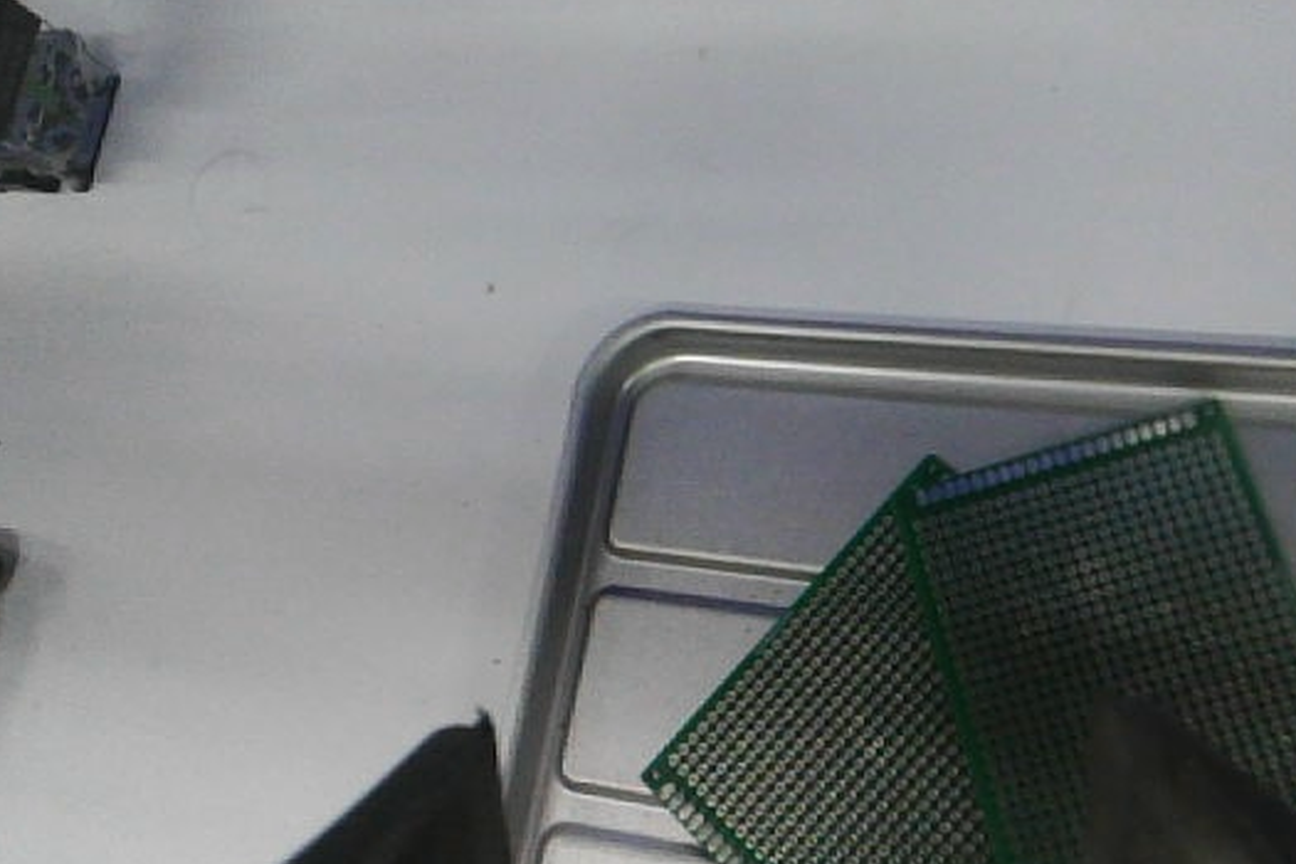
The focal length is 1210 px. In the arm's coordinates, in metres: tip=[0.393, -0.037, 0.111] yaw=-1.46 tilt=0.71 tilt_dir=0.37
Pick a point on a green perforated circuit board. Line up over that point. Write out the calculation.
Green perforated circuit board: pixel (1099, 566)
Spot straight below the gripper: (927, 835)
Error right in the picture ~ 0.033 m
Error up in the picture ~ 0.045 m
Picture right, in the arm's axes = (cos(yaw), sin(yaw)) = (cos(-1.46), sin(-1.46)) = (0.111, -0.994)
Picture up, in the arm's axes = (-sin(yaw), cos(yaw)) = (0.994, 0.111)
Move = error right * picture right + error up * picture up = 0.033 * (0.111, -0.994) + 0.045 * (0.994, 0.111) = (0.048, -0.028) m
Target = tip + move = (0.393, -0.037) + (0.048, -0.028) = (0.441, -0.065) m
Length of the move = sqrt(0.048**2 + (-0.028)**2) = 0.056 m
Lined up already (within 0.02 m)? 0.056 >= 0.02, so no
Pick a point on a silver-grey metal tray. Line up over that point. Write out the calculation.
Silver-grey metal tray: pixel (736, 443)
Spot straight below the gripper: (927, 835)
Error right in the picture ~ -0.033 m
Error up in the picture ~ 0.074 m
Picture right, in the arm's axes = (cos(yaw), sin(yaw)) = (cos(-1.46), sin(-1.46)) = (0.111, -0.994)
Picture up, in the arm's axes = (-sin(yaw), cos(yaw)) = (0.994, 0.111)
Move = error right * picture right + error up * picture up = -0.033 * (0.111, -0.994) + 0.074 * (0.994, 0.111) = (0.070, 0.041) m
Target = tip + move = (0.393, -0.037) + (0.070, 0.041) = (0.463, 0.004) m
Length of the move = sqrt(0.070**2 + 0.041**2) = 0.081 m
Lined up already (within 0.02 m)? 0.081 >= 0.02, so no
